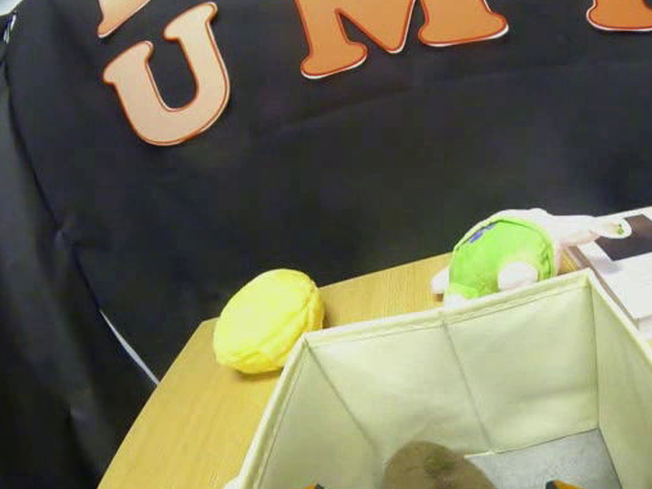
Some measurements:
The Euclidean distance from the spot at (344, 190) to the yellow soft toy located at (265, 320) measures 13.0 inches.
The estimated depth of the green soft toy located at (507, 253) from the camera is 15.7 inches.
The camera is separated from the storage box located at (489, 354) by 9.4 inches.
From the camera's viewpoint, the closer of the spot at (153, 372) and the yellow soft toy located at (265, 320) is the yellow soft toy located at (265, 320).
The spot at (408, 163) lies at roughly 28.3 inches from the camera.
